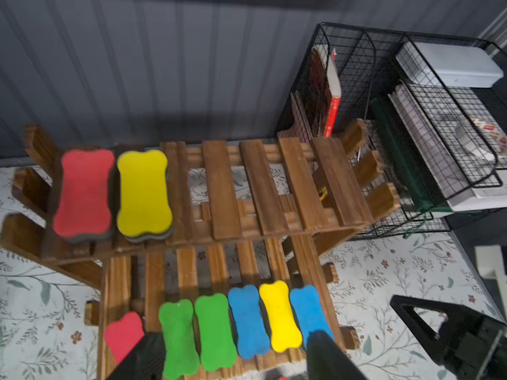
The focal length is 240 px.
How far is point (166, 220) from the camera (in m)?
0.18
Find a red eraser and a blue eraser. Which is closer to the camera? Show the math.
Red eraser: at (83, 213), depth ~ 17.1 cm
Blue eraser: at (242, 296), depth ~ 28.1 cm
Comparison: 17.1 < 28.1
Answer: red eraser
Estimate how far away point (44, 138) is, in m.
0.19
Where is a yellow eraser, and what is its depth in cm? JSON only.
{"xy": [287, 337], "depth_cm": 26.9}
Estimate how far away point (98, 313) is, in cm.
26.9
